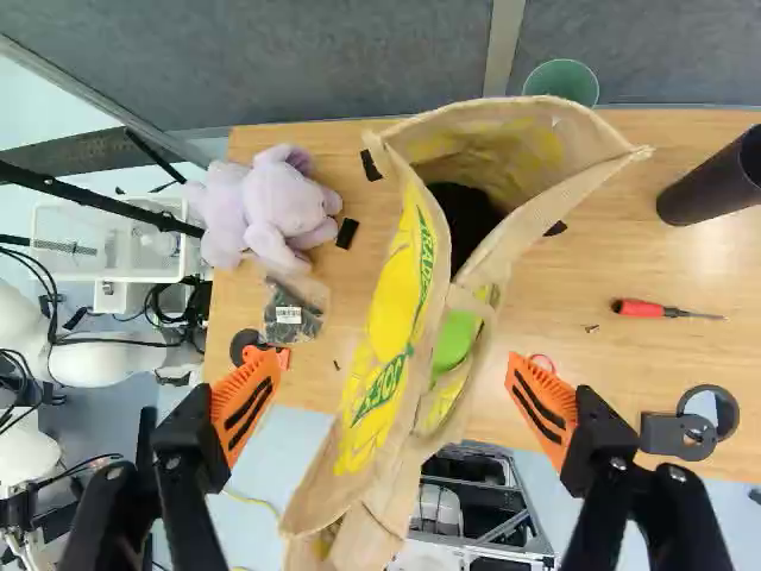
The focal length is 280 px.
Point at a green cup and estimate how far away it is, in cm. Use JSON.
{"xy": [561, 77], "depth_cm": 39.9}
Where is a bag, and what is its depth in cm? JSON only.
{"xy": [538, 154], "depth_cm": 28.5}
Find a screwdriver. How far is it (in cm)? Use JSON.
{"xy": [635, 308], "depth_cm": 44.9}
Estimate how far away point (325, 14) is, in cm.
42.3
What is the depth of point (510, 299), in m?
0.510
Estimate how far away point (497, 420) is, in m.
0.508
